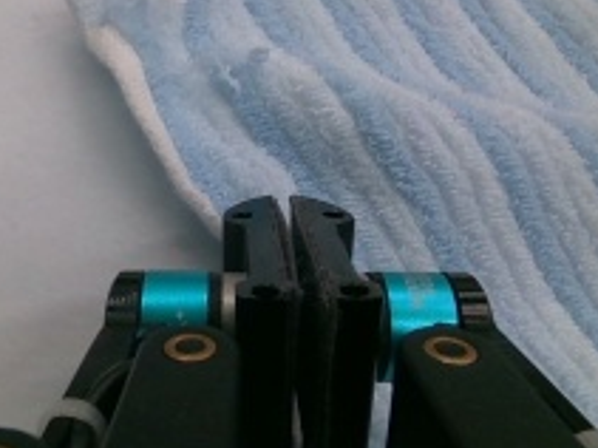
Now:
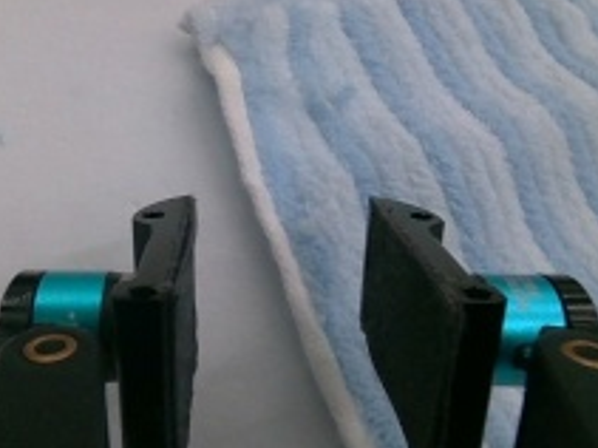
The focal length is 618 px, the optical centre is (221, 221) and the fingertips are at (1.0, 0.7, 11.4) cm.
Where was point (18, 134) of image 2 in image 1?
out of view
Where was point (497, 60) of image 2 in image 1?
[417, 32]
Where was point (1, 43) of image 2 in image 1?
out of view
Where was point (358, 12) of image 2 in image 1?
out of view
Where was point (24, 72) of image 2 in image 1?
out of view
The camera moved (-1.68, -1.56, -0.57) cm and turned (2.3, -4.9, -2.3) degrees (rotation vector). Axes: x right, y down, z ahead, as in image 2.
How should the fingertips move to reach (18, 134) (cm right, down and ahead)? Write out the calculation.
Match in image 1: out of view, so can't triangulate
Depth by eye ≈ 14.2 cm
Right of the camera = (x − centre x) × depth / focal length = (18 − 221) × 14.2 / 618 = -4.7 cm
Down from the camera = (y − centre y) × depth / focal length = (134 − 221) × 14.2 / 618 = -2.0 cm
From the fingertips = (right, down, depth) − fingertips = (-4.7, -2.0, 14.2) − (1.0, 0.7, 11.4) = (-5.7, -2.7, 2.8) cm
Would closing now pinch that exact spot? no
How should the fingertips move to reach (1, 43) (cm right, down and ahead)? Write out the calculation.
Match in image 1: out of view, so can't triangulate
Depth by eye ≈ 15.5 cm
Right of the camera = (x − centre x) × depth / focal length = (1 − 221) × 15.5 / 618 = -5.5 cm
Down from the camera = (y − centre y) × depth / focal length = (43 − 221) × 15.5 / 618 = -4.5 cm
From the fingertips = (right, down, depth) − fingertips = (-5.5, -4.5, 15.5) − (1.0, 0.7, 11.4) = (-6.5, -5.2, 4.1) cm
Would closing now pinch that exact spot? no
